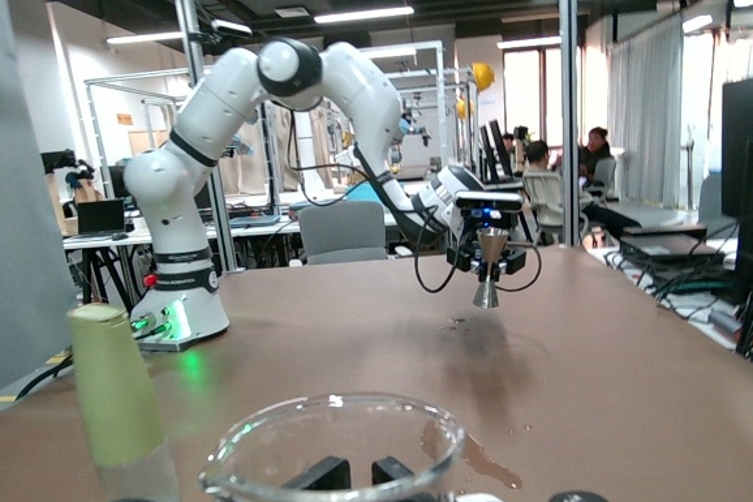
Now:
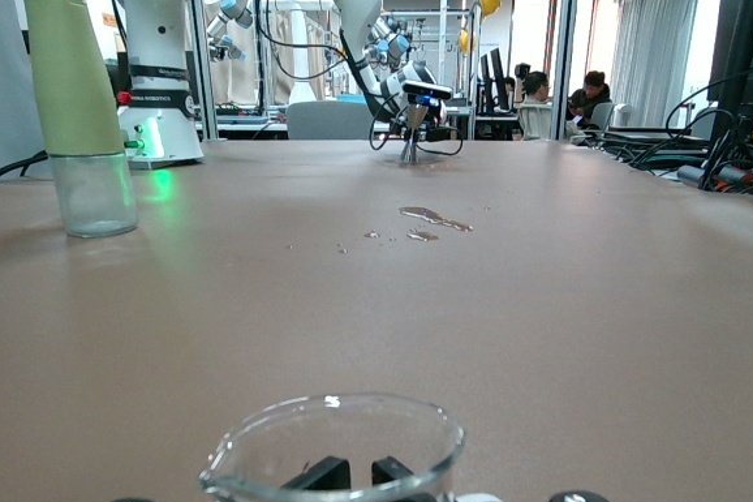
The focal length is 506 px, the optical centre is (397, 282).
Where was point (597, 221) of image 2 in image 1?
[646, 448]
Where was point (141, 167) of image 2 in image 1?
[169, 349]
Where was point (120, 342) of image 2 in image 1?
out of view
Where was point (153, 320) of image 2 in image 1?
out of view
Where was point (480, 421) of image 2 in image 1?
out of view
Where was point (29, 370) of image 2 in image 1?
out of view
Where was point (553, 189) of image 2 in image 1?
[587, 369]
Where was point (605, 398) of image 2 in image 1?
out of view
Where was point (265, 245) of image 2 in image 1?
out of view
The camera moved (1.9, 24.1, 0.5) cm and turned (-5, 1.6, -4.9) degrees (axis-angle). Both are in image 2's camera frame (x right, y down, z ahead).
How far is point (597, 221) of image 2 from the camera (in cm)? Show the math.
In image 1: (646, 448)
Lens distortion: small
Without the rotation = (646, 448) rotated by (5, -1.6, 4.9) degrees = (610, 418)
Parallax in y = 418 - 221 = 197 px
Pixels from centre = 418 - 282 = 136 px
Depth = (focal length * move down - pixels from centre * move ahead) / parallax = (506 * 24.1 - 136 * 0.5) / 197 = (12194.6 - 68) / 197 = 12126.6 / 197 = 61.6 cm
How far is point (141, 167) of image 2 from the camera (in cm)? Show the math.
In image 1: (169, 349)
Lens distortion: small
Without the rotation = (169, 349) rotated by (5, -1.6, 4.9) degrees = (150, 285)
Parallax in y = 285 - 167 = 118 px
Pixels from centre = 285 - 282 = 3 px
Depth = (focal length * move down - pixels from centre * move ahead) / parallax = (506 * 24.1 - 3 * 0.5) / 118 = (12194.6 - 1.5) / 118 = 12193.1 / 118 = 103.3 cm
